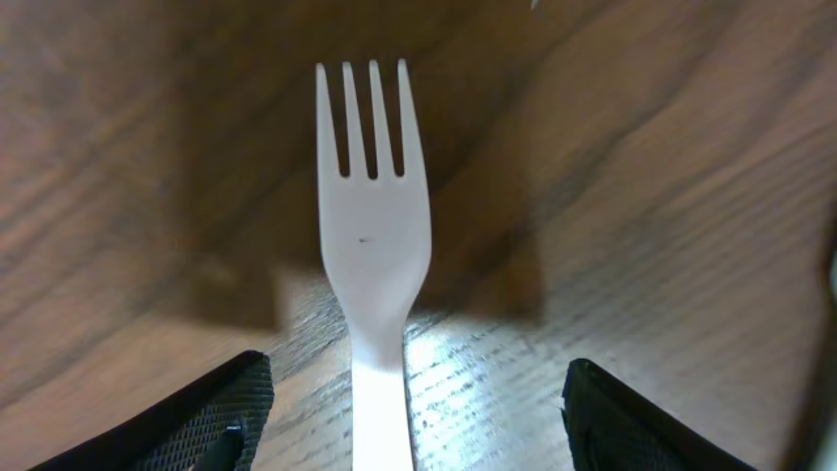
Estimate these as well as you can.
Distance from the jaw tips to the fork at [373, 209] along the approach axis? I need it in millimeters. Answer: ~20 mm
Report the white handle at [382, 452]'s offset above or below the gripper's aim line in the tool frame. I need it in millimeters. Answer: down 30 mm
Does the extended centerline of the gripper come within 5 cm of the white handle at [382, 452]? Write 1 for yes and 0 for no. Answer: 1
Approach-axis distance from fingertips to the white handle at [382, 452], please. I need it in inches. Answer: ~0.3 in
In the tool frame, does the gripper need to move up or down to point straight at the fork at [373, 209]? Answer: up
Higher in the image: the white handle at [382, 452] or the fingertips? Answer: the fingertips
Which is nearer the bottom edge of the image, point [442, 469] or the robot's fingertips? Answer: point [442, 469]
